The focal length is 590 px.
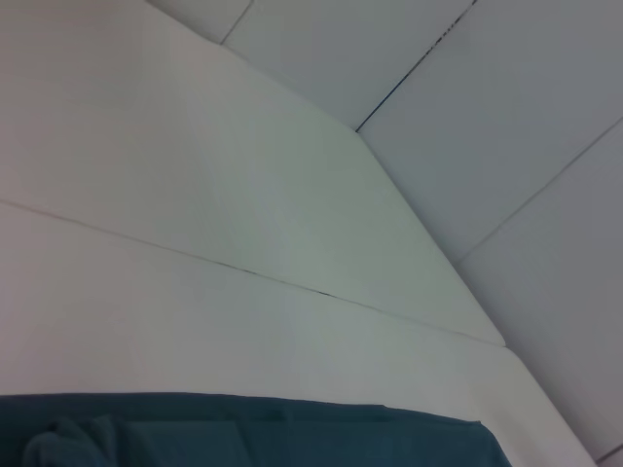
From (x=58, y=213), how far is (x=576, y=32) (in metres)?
0.946

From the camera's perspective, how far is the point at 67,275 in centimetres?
38.0

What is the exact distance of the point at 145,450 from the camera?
323 millimetres

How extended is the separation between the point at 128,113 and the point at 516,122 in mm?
728

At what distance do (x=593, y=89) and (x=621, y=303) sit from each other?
1.172 ft

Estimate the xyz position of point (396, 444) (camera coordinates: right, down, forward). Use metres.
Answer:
(0.077, 0.175, 0.503)

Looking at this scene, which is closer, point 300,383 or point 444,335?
point 300,383

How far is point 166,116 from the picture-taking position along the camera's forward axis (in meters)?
0.665

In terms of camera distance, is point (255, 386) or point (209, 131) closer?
point (255, 386)

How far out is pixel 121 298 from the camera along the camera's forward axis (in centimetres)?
39.9

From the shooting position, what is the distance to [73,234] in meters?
0.412

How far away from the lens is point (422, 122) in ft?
3.922

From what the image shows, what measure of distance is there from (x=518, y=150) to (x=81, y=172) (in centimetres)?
80.9

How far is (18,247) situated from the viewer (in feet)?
1.207

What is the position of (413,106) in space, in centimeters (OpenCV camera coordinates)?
(22.2, -26.9, 121.8)

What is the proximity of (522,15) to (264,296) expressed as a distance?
855 millimetres

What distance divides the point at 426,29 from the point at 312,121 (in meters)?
0.299

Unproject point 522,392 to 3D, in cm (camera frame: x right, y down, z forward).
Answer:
(30.4, 21.7, 83.8)

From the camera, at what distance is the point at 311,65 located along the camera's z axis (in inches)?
44.51

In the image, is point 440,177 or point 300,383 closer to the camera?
point 300,383

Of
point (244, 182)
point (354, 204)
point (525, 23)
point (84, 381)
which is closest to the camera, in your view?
point (84, 381)

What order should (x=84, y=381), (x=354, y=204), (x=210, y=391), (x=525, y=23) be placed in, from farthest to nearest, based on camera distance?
(x=525, y=23)
(x=354, y=204)
(x=210, y=391)
(x=84, y=381)

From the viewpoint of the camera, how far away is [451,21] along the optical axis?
46.49 inches
